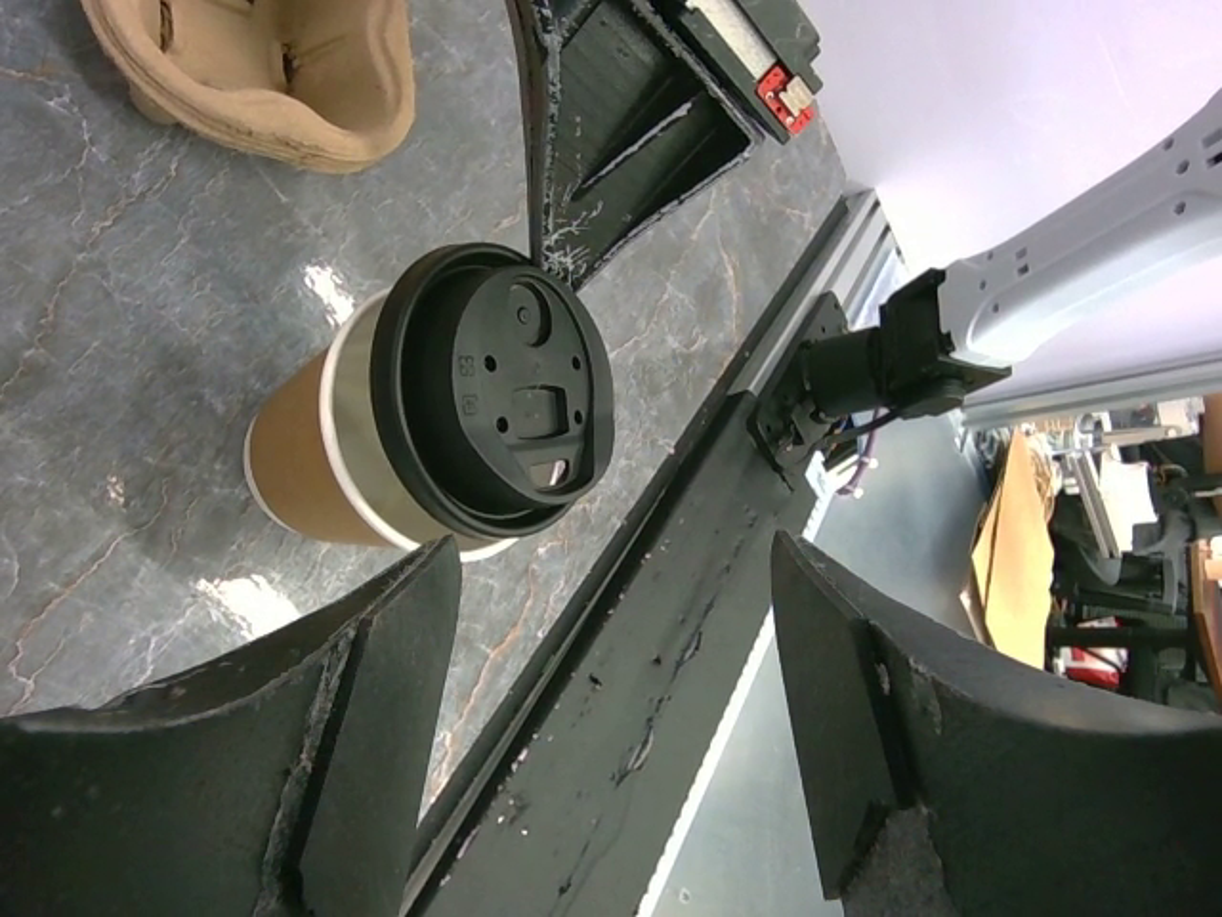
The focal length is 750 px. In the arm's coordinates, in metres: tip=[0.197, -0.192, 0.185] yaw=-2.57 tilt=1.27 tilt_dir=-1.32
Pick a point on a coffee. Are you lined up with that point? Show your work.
Coffee: at (430, 411)
Going straight down, the gripper lands at: (265, 598)
Offset right in the image: about -0.008 m (measured parallel to the ground, though from here the point appears right of the landing spot)
Offset up in the image: about 0.042 m
Image right, in the arm's axes = (cos(yaw), sin(yaw)) = (cos(-2.57), sin(-2.57)) = (-0.841, -0.541)
Image up, in the arm's axes = (-sin(yaw), cos(yaw)) = (0.541, -0.841)
Move = offset right * image right + offset up * image up = -0.008 * (-0.841, -0.541) + 0.042 * (0.541, -0.841) = (0.029, -0.031) m
New position = tip + move = (0.197, -0.192) + (0.029, -0.031) = (0.226, -0.223) m
Length of the move = sqrt(0.029^2 + (-0.031)^2) = 0.042 m
Lined up (within 0.02 m)? 0.042 >= 0.02, so no
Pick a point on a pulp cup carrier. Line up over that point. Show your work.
Pulp cup carrier: at (266, 67)
Going straight down, the gripper lands at: (265, 598)
Offset right in the image: about -0.030 m
Offset up in the image: about 0.200 m
Image right, in the arm's axes = (cos(yaw), sin(yaw)) = (cos(-2.57), sin(-2.57)) = (-0.841, -0.541)
Image up, in the arm's axes = (-sin(yaw), cos(yaw)) = (0.541, -0.841)
Move = offset right * image right + offset up * image up = -0.030 * (-0.841, -0.541) + 0.200 * (0.541, -0.841) = (0.133, -0.152) m
New position = tip + move = (0.197, -0.192) + (0.133, -0.152) = (0.330, -0.344) m
Length of the move = sqrt(0.133^2 + (-0.152)^2) = 0.202 m
Lined up before moving (within 0.02 m)? 0.202 >= 0.02, so no
